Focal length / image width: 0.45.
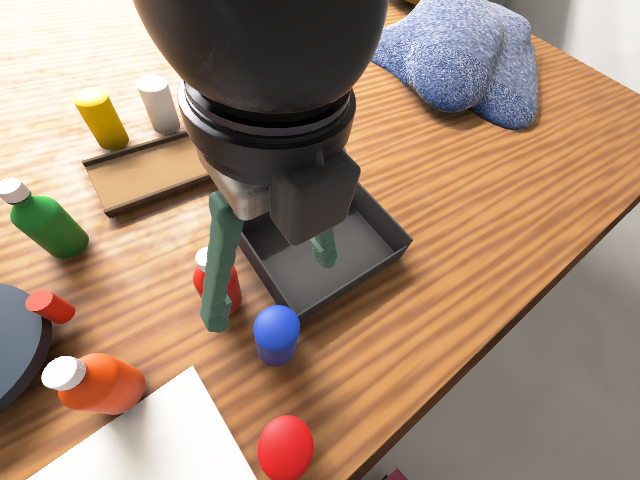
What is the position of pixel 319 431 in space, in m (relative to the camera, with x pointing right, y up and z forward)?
(-0.001, -0.233, 0.368)

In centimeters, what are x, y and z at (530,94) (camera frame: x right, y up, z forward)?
(56.5, 39.0, 81.1)

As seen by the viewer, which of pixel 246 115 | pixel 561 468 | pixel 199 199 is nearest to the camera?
pixel 246 115

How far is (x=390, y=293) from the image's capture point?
480 mm

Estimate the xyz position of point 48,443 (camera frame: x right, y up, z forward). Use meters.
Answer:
(-0.296, -0.222, 0.330)

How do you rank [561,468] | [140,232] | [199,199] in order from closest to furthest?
1. [140,232]
2. [199,199]
3. [561,468]

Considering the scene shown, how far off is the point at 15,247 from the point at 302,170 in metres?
0.550

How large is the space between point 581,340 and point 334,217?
1.669m

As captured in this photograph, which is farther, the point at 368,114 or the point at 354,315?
the point at 368,114

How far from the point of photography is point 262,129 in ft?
0.324

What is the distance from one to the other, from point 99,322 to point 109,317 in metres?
0.012

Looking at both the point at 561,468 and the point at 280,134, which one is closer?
the point at 280,134

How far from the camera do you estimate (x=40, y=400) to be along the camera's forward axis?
35.0 cm

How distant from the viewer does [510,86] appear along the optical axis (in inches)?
31.70

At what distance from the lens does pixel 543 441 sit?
1067mm

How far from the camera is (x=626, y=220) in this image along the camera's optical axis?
1.742 metres

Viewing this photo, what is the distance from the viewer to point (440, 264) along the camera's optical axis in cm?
52.2

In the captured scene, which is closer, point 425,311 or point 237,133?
point 237,133

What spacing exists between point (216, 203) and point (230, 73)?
8.0 centimetres

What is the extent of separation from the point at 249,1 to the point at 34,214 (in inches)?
17.83

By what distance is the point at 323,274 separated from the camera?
18.84 inches

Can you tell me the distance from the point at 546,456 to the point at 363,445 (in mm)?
1112

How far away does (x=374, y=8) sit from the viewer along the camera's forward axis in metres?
0.090
